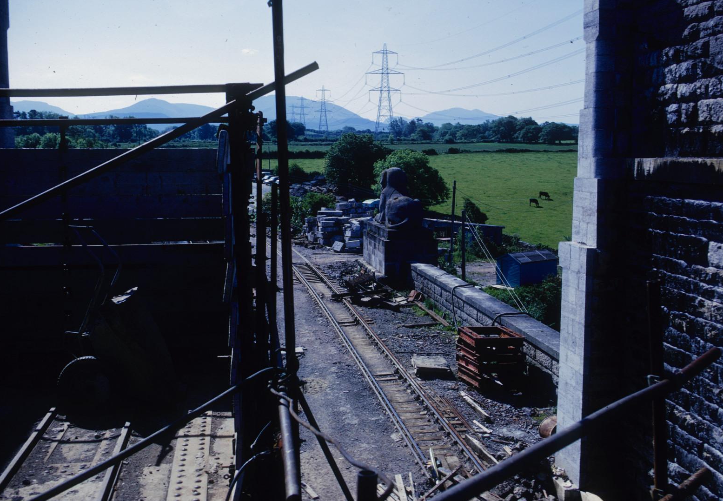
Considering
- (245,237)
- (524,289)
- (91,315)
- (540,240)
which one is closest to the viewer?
(245,237)

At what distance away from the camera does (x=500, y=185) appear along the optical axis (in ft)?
251

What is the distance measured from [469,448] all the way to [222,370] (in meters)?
4.18

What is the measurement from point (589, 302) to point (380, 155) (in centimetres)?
4704

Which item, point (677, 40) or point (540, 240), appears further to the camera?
point (540, 240)

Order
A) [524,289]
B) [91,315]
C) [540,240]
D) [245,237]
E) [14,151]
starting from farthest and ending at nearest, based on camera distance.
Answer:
[540,240]
[524,289]
[14,151]
[91,315]
[245,237]

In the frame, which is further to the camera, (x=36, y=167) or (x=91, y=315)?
(x=36, y=167)

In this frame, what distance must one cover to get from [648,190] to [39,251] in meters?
6.82

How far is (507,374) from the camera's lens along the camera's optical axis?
1062cm

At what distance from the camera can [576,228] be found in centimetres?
709

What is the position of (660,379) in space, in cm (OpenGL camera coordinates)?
(216, -93, -401)

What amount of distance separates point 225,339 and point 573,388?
4376 millimetres

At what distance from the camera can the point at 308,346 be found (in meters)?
13.9

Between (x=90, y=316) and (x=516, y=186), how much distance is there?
7441cm

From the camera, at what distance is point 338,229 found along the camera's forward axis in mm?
30626

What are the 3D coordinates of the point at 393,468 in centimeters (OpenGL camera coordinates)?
(47, -319, -820)

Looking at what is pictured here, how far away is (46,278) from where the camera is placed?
645 cm

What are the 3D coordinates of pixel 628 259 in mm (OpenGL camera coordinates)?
(3115, -105, -6478)

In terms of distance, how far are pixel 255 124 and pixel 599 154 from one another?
13.7ft

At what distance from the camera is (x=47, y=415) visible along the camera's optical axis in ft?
17.5

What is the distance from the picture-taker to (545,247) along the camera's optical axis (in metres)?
38.9

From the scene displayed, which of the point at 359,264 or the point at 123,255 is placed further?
the point at 359,264

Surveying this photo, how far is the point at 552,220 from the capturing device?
185ft
